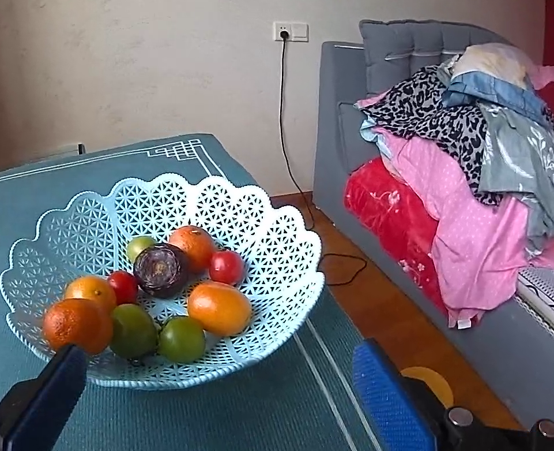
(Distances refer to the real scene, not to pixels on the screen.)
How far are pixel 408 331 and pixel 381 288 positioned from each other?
0.777 ft

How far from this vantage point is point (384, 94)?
1486 millimetres

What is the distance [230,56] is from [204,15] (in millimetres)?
220

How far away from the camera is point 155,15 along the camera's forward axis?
1193 millimetres

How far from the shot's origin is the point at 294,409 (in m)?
0.190

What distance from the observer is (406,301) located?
130.6 centimetres

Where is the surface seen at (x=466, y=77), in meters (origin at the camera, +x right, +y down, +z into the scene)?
(0.697, -0.527, 1.064)

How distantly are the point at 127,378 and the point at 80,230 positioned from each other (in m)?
0.165

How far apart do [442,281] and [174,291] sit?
105.7 centimetres

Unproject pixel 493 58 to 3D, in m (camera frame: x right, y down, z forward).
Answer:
(0.926, -0.685, 1.154)

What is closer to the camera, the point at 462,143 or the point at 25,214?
the point at 25,214

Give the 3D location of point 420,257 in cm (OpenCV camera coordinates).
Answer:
(52.0, 10.8, 120.2)

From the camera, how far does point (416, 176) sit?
1.269m

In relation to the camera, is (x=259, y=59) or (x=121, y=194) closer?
(x=121, y=194)

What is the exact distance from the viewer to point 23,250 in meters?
0.205

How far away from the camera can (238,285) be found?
27.1 cm

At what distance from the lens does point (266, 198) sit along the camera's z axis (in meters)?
0.292

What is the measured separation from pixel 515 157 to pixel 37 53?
5.600 feet

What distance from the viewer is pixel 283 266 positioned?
0.850ft

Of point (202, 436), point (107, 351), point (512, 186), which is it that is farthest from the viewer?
point (512, 186)

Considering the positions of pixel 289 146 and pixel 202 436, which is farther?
pixel 289 146

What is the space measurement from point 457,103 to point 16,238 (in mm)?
1322

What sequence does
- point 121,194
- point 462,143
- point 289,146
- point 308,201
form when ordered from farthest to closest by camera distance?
point 308,201 → point 289,146 → point 462,143 → point 121,194
